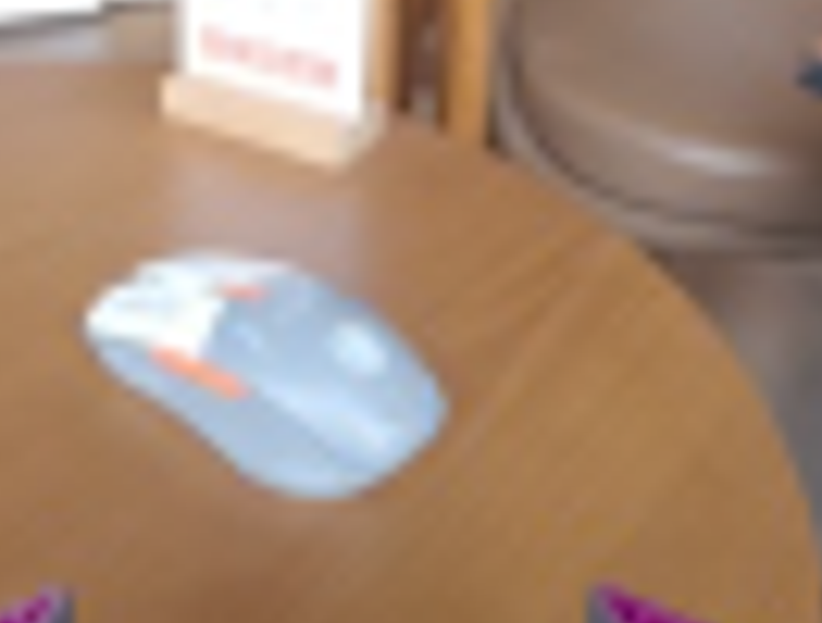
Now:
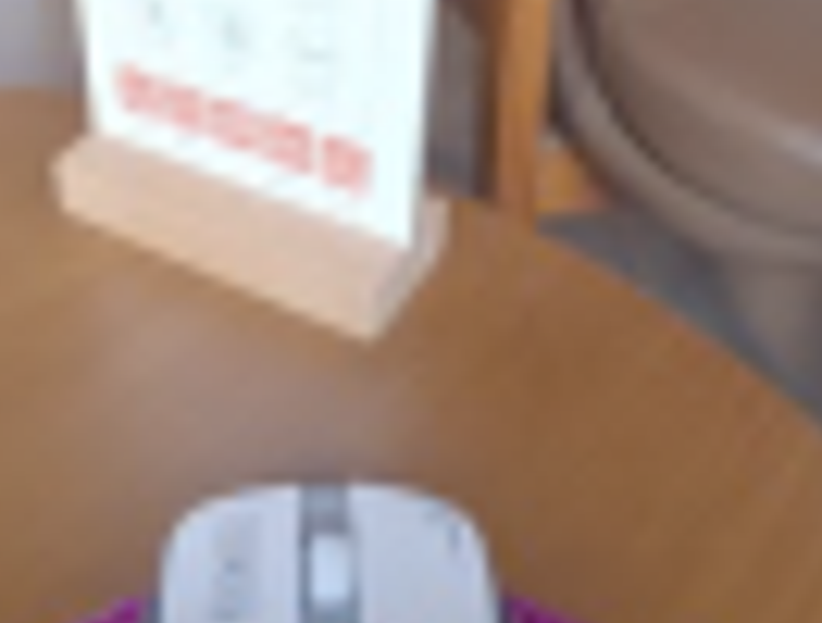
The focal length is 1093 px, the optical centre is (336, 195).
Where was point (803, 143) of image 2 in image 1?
[662, 144]
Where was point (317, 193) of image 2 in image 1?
[309, 92]
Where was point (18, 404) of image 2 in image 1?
[144, 189]
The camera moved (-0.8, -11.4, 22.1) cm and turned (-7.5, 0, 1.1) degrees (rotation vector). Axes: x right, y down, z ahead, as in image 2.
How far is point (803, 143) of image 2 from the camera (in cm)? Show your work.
In image 1: (662, 144)
Lens distortion: too large to triangulate
Estimated depth: about 53.4 cm
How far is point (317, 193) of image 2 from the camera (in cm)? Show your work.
In image 1: (309, 92)
Lens distortion: small
Corrected for the turn = (309, 92) rotated by (7.5, 0, -1.1) degrees = (305, -54)
Disparity in y = -54 - 193 = -247 px
Pixels from centre = -54 - 195 = -249 px
Depth = (focal length * move down - pixels from centre * move ahead) / disparity = (1093 * (-11.4) - (-249) * 22.1) / (-247) = (-12460.2 - (-5502.9)) / (-247) = -6957.3 / (-247) = 28.2 cm
